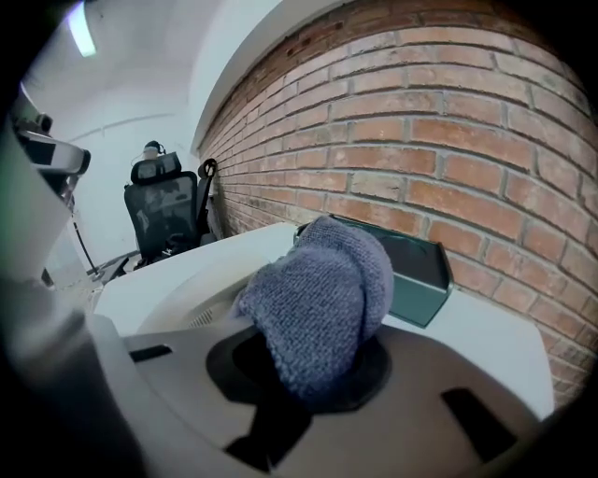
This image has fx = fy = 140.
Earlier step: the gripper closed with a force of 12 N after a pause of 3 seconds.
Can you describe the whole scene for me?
A fisheye view shows a bluish-grey knitted cloth item bunched up at a gripper, above a white table with a dark green open box on it. A red brick wall runs along the right side. In the background on the left there is a black mesh office chair, pale walls and a bright ceiling light.
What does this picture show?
It shows a wrist or gripper camera's view of a fuzzy blue-grey cloth item in front of a dark green box on a white table beside a brick wall.
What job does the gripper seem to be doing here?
It seems to be handling a soft blue-grey cloth item, perhaps to put it in the green box.
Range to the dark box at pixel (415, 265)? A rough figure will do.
around 165 mm
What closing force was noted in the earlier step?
12 N
